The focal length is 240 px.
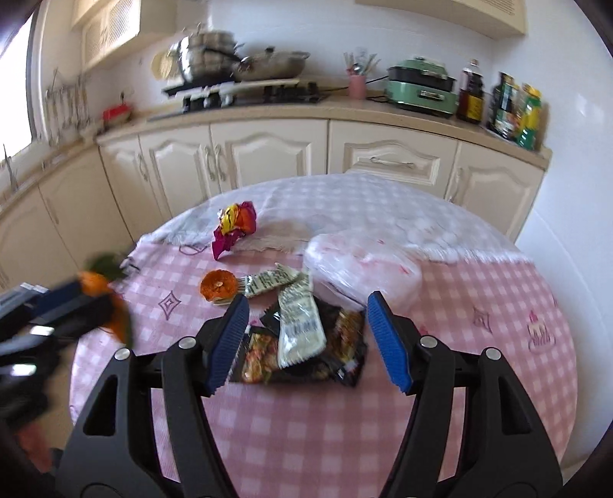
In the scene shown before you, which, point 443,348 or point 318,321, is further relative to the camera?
point 318,321

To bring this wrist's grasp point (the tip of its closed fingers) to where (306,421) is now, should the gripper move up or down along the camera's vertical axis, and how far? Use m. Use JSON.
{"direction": "down", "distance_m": 0.087}

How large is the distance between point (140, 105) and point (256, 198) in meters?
1.739

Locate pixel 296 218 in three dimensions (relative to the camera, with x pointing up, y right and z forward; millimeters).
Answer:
(23, -15, 304)

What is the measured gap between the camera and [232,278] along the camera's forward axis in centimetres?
21.4

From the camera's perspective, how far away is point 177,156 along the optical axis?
80.6cm

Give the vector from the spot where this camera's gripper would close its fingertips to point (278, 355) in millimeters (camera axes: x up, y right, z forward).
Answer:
(-47, -22, 21)

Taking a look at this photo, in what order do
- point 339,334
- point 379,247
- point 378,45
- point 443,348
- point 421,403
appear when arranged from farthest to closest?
point 378,45 > point 379,247 > point 339,334 > point 443,348 > point 421,403

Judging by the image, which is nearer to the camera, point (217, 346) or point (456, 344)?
point (217, 346)

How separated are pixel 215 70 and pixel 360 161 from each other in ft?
2.562

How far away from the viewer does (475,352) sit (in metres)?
0.150

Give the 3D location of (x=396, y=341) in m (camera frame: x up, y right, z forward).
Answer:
(-0.039, 0.033, 0.077)

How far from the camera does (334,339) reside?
0.489ft

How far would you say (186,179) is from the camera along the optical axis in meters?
0.868

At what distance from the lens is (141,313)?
0.183 meters

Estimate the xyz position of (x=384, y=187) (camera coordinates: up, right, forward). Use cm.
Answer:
(8.3, 12.9, 37.8)

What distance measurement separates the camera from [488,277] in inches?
8.47

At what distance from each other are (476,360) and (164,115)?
1.194m

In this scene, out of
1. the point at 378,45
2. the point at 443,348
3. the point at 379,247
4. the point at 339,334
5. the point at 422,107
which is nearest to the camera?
the point at 443,348

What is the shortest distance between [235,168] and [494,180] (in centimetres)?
91.6

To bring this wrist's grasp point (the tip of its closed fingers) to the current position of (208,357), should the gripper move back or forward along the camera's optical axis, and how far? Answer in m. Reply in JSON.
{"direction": "back", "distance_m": 0.058}

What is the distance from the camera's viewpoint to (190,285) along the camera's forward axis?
21.5 centimetres

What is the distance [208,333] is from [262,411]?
92 millimetres

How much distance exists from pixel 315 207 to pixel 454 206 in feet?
0.761

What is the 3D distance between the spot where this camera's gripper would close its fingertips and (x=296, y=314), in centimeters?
4.9

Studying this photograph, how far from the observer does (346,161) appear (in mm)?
706

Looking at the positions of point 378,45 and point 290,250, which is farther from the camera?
point 378,45
